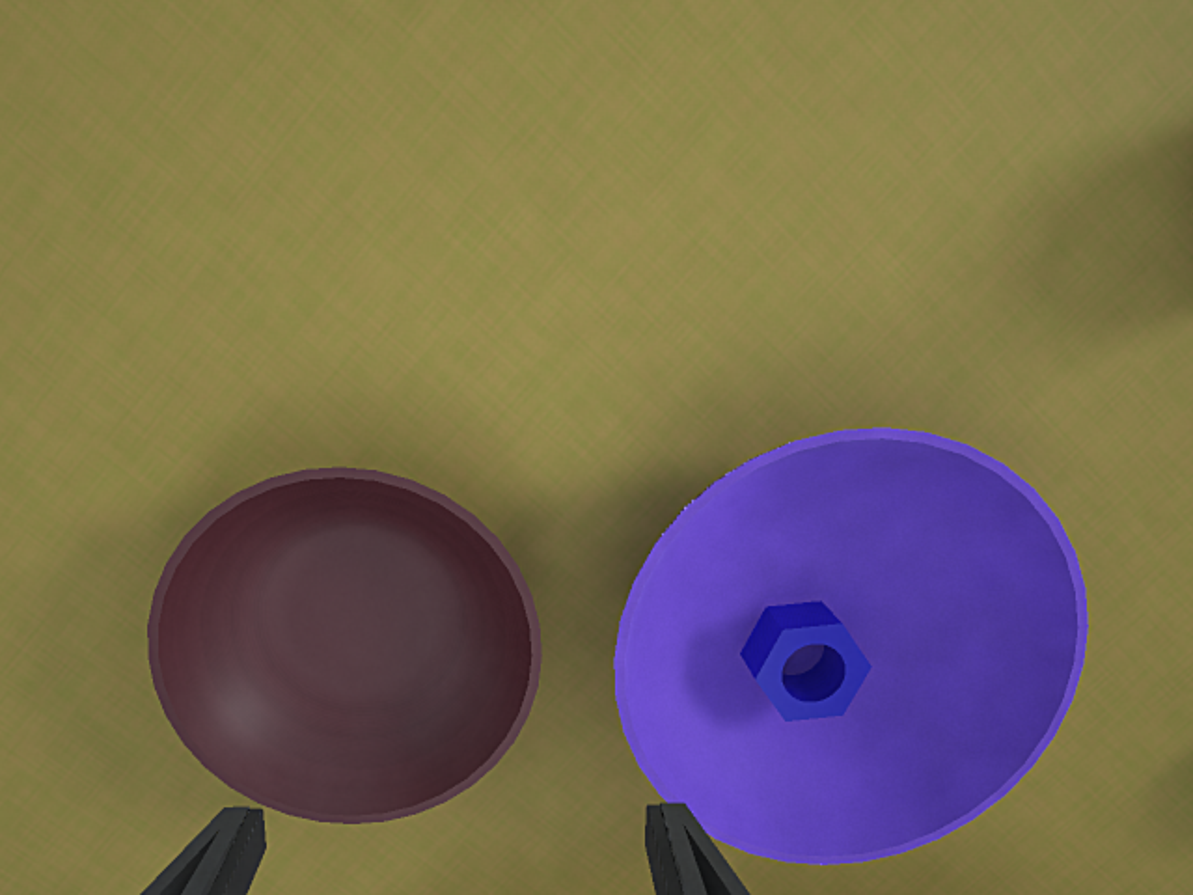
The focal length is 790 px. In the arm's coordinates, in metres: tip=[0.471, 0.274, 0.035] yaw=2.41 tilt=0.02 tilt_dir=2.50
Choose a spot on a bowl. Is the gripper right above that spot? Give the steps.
Bowl: pixel (343, 646)
Spot straight below the gripper: (479, 543)
Offset right in the image ≈ -0.045 m
Offset up in the image ≈ -0.041 m
Image right, in the arm's axes = (cos(yaw), sin(yaw)) = (cos(2.41), sin(2.41)) = (-0.744, 0.668)
Image up, in the arm's axes = (-sin(yaw), cos(yaw)) = (-0.668, -0.744)
Move = offset right * image right + offset up * image up = -0.045 * (-0.744, 0.668) + (-0.041) * (-0.668, -0.744) = (0.061, 0.000) m
Goal = tip + move = (0.471, 0.274) + (0.061, 0.000) = (0.532, 0.274) m
Distance to move = sqrt(0.061^2 + 0.000^2) = 0.061 m
Lined up (within 0.02 m)? 0.061 >= 0.02, so no
